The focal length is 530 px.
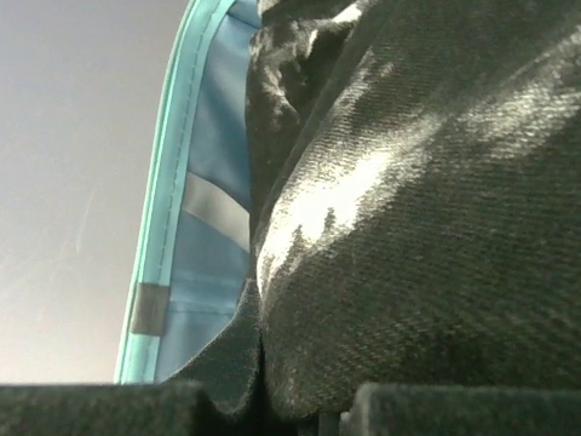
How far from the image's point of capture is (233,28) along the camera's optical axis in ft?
1.119

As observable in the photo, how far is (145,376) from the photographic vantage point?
305 mm

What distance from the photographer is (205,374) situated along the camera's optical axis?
0.080 metres

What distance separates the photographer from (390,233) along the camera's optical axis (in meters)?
0.085

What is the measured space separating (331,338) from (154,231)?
0.835 ft

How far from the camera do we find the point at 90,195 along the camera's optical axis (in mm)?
499

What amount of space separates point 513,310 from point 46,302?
0.485 metres

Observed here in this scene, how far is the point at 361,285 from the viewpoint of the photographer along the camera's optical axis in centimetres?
8.3

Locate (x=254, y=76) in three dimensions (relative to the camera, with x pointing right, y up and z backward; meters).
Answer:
(-0.018, 0.072, -0.271)

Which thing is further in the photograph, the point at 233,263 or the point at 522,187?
the point at 233,263

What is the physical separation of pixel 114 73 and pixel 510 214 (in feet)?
1.650

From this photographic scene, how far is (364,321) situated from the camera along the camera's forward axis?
79 mm

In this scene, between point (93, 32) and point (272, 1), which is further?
point (93, 32)

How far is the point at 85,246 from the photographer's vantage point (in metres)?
0.497

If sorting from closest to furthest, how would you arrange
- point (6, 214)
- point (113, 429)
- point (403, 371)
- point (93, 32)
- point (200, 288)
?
1. point (113, 429)
2. point (403, 371)
3. point (200, 288)
4. point (6, 214)
5. point (93, 32)

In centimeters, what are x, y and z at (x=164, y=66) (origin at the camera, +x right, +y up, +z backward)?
(-12.8, 15.3, -53.9)

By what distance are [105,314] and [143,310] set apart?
21.8cm

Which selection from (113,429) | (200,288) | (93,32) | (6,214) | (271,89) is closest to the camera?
(113,429)

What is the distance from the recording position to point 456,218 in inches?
3.11

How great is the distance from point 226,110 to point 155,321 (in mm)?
142

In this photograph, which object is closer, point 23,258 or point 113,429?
point 113,429

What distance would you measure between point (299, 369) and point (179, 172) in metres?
0.265

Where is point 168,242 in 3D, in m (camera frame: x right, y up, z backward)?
(-0.074, -0.015, -0.322)
